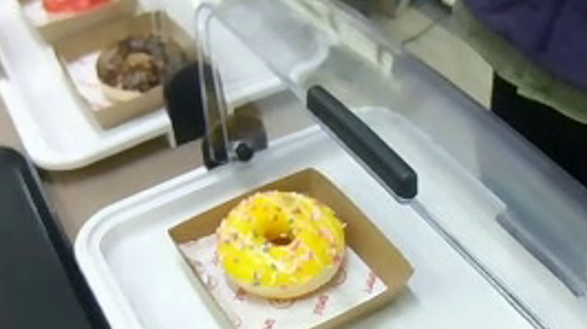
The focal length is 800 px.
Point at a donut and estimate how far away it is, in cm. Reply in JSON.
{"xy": [281, 241], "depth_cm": 59.0}
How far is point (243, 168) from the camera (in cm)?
66.2
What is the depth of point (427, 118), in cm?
45.0
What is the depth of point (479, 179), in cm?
42.3
